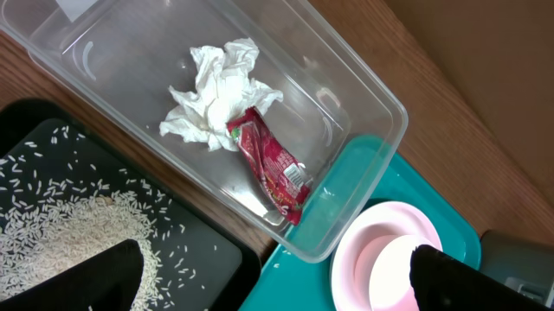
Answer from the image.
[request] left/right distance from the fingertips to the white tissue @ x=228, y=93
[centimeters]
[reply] For the white tissue @ x=228, y=93: 5 cm left.
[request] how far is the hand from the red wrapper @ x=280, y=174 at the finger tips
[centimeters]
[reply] The gap is 22 cm.
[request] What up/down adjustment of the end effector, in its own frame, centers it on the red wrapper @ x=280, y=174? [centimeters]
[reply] Go 9 cm down.
